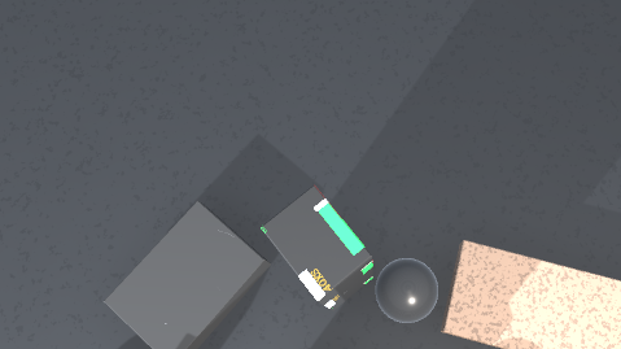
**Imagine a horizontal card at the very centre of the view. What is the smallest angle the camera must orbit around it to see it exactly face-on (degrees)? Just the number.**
15

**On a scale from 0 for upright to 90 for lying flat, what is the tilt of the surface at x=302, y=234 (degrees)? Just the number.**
90

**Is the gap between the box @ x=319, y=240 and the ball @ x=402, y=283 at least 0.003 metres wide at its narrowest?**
yep

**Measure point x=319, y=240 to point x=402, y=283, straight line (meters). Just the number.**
0.124

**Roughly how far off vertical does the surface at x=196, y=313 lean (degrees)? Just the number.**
90

